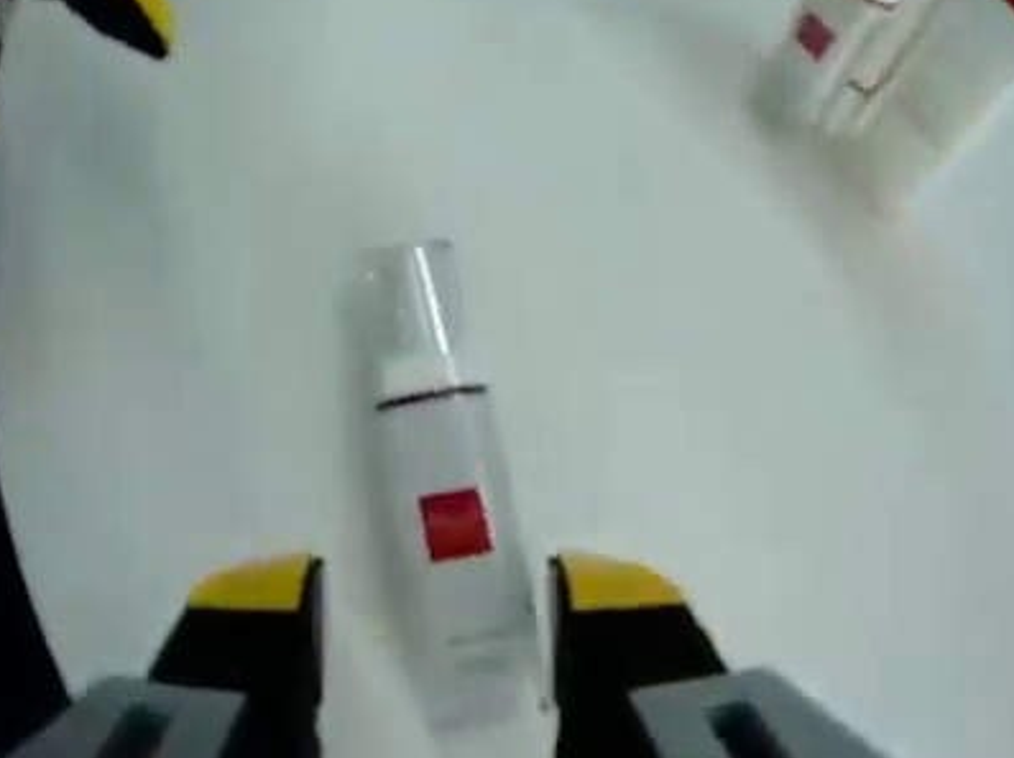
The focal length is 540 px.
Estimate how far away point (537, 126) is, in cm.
18.1
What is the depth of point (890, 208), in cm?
17.0
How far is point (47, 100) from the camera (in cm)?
20.2
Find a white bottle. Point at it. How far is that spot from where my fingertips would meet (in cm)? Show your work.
Where the fingertips would meet: pixel (482, 541), depth ≈ 12.8 cm
White bottle: pixel (466, 608), depth ≈ 10.1 cm
Ahead = object depth - fingertip depth = 10.1 - 12.8 = -2.7 cm
Right of the fingertips ≈ -0.5 cm
Down from the fingertips ≈ 0.5 cm
Straight-line distance = √(ahead² + right² + down²) = √((-2.7)² + (-0.5)² + 0.5²) = 2.8 cm
